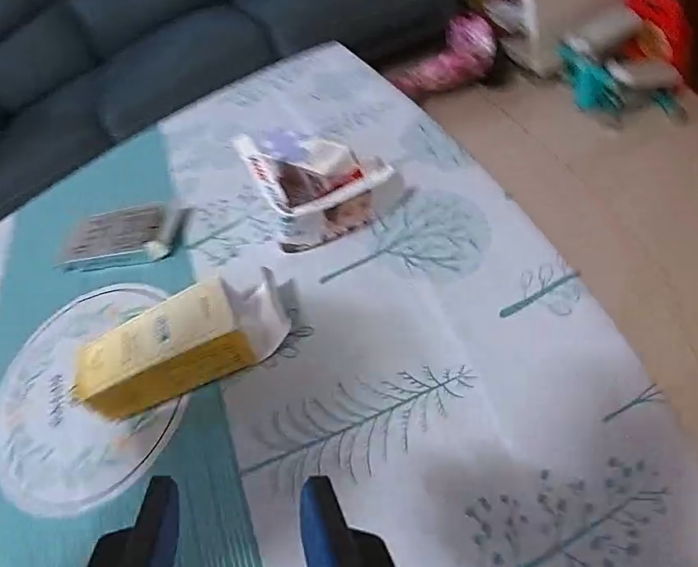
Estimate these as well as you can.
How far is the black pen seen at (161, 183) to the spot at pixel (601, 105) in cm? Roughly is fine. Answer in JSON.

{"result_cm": null}

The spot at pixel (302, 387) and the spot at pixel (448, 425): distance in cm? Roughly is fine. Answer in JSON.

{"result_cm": 9}

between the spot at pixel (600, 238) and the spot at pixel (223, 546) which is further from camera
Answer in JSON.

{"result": "spot at pixel (600, 238)"}

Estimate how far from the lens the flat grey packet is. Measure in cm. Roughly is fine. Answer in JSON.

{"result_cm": 40}

